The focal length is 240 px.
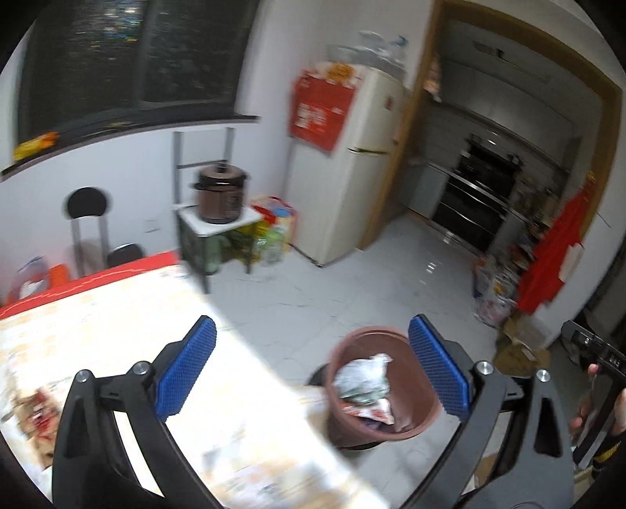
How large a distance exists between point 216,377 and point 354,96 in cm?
135.6

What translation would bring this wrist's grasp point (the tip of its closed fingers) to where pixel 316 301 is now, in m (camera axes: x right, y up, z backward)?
(0.019, -0.274, -1.340)

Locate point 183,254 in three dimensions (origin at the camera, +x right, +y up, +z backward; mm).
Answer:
(-850, -20, -1416)

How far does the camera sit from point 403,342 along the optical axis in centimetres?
48.3

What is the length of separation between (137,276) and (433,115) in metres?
3.648

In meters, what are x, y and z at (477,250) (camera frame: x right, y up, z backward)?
(2.080, 0.010, -2.543)

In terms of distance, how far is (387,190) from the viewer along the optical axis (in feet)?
5.654

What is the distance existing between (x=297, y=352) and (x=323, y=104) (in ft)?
4.587

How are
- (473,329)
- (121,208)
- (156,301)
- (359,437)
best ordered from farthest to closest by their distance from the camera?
1. (473,329)
2. (121,208)
3. (156,301)
4. (359,437)

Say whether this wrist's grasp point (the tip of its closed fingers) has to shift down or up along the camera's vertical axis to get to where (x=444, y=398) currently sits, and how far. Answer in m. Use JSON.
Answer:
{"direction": "down", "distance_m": 0.020}

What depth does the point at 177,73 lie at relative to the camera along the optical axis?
892 mm

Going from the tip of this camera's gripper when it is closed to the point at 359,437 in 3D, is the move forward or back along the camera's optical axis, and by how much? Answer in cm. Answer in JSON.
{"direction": "forward", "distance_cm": 19.1}

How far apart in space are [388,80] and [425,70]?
48.9 cm

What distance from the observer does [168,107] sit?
0.983m

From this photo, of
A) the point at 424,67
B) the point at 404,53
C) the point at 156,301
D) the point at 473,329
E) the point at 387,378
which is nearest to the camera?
the point at 156,301

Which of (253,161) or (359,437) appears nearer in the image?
(359,437)

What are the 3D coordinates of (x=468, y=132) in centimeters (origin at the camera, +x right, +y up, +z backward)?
(209.1, 159.6, -247.0)

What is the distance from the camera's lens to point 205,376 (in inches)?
11.37

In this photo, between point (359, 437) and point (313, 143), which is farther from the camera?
point (313, 143)

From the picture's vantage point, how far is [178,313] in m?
0.364

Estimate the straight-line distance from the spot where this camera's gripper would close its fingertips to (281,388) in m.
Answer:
0.220

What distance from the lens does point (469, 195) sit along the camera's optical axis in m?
2.434

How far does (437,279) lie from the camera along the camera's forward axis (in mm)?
1962

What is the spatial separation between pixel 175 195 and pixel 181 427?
1.294 m

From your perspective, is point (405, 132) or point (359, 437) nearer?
point (359, 437)

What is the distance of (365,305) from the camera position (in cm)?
152.7

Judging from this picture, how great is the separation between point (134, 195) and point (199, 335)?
1326mm
